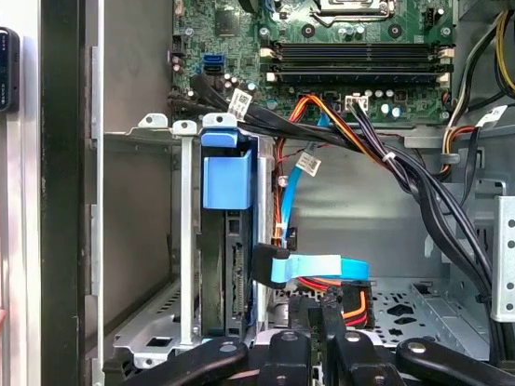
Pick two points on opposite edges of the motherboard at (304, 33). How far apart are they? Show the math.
Actual size ≈ 24.3 cm
Opposite edges: (173, 33), (453, 33)
Size in pixels = 453 − 173 = 280 px
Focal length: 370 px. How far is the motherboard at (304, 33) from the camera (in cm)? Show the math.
Depth = focal length × actual size ÷ size in pixels = 370 × 24.3 ÷ 280 = 32.1 cm
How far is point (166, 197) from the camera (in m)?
0.33
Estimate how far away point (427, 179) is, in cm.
25.1
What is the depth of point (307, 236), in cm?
34.0
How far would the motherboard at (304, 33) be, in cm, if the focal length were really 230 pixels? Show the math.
Depth = focal length × actual size ÷ size in pixels = 230 × 24.3 ÷ 280 = 20.0 cm
